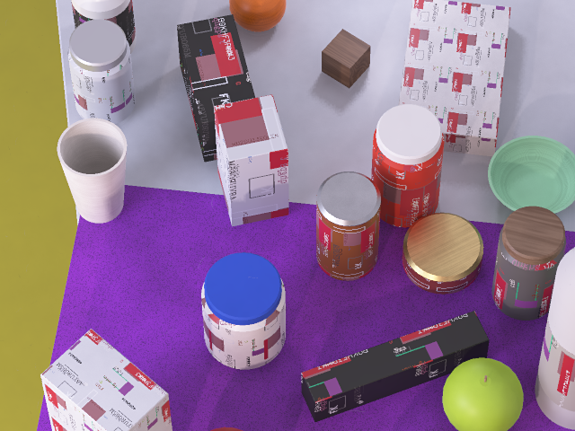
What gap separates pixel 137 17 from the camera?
265.2 centimetres

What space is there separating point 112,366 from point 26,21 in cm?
137.3

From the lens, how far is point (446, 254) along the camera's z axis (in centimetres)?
244.6

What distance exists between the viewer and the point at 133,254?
2.489 m

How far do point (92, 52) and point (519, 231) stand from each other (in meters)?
0.500

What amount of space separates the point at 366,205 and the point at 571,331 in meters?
0.277

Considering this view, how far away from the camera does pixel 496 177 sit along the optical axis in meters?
2.518

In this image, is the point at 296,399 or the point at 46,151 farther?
the point at 46,151

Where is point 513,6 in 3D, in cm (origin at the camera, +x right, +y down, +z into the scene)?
(25.8, -23.9, 265.6)

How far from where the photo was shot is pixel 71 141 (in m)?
2.454

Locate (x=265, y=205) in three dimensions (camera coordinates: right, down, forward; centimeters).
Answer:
(-2.4, -1.1, 248.4)

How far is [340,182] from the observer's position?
94.11 inches

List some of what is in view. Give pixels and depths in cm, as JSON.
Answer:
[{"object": "block", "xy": [346, 58], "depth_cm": 257.3}, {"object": "can", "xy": [348, 225], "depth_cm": 236.8}]

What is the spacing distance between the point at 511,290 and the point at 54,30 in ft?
4.301

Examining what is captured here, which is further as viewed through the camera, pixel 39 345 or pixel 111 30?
pixel 39 345

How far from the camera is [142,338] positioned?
7.993 feet

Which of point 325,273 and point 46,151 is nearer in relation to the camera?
point 325,273

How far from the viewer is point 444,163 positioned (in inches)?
100.26
